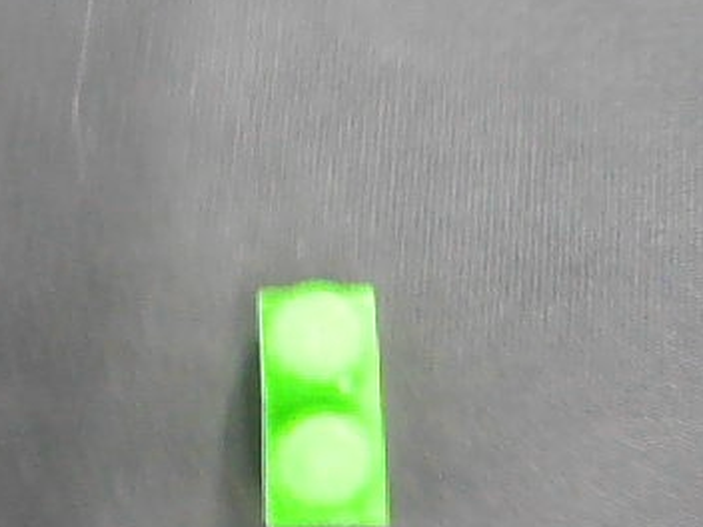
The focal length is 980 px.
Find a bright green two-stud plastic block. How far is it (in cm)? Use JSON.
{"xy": [322, 408], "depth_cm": 25.3}
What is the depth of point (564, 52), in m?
0.323
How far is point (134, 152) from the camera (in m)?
0.298
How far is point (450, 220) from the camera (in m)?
0.307
